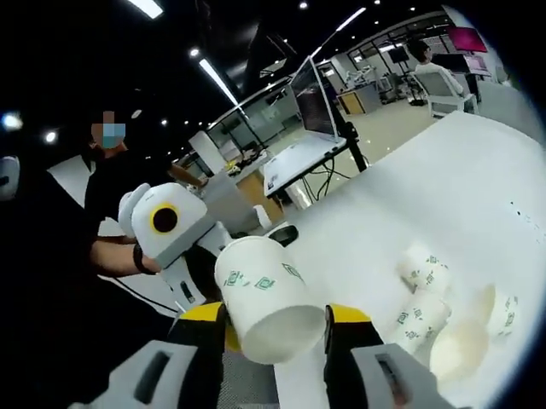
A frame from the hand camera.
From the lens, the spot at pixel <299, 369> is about two hundred eighteen millimetres away.
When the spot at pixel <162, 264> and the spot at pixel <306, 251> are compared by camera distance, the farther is the spot at pixel <306, 251>.
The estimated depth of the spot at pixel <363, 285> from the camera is two hundred eighty-two millimetres.
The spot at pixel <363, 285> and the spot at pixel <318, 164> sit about three hundred twenty-one millimetres from each other.
